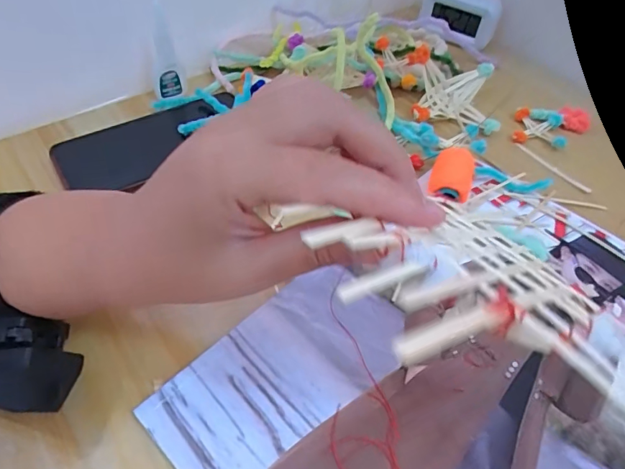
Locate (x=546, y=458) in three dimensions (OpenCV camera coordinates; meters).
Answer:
(0.126, 0.121, 0.243)

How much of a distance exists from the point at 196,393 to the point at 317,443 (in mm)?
72

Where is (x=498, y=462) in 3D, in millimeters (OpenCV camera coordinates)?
(99, 122, 241)

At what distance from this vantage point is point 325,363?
272 millimetres

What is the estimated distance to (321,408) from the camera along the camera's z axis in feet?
0.833

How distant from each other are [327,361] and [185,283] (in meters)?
0.119

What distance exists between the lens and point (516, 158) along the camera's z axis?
42.8 centimetres

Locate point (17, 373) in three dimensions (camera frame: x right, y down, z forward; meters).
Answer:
(-0.141, 0.067, 0.216)

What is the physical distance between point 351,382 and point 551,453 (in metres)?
0.113

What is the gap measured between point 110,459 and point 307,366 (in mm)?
115

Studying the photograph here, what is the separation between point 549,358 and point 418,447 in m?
0.103

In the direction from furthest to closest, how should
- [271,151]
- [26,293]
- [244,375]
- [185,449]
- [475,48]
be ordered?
[475,48] > [244,375] > [185,449] > [26,293] > [271,151]

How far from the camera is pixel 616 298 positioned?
0.310 meters

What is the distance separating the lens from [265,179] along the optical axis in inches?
6.25

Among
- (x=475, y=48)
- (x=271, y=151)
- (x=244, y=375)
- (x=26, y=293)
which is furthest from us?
(x=475, y=48)

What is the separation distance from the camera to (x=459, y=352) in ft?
0.923

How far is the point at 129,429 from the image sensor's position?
242 mm

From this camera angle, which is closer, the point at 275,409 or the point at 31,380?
the point at 31,380

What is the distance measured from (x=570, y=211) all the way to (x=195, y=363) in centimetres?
30.7

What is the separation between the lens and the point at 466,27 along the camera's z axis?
518mm

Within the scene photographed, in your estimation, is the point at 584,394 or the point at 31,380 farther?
the point at 584,394

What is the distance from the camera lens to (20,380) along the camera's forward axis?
21.6 centimetres

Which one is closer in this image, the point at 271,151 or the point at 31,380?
the point at 271,151
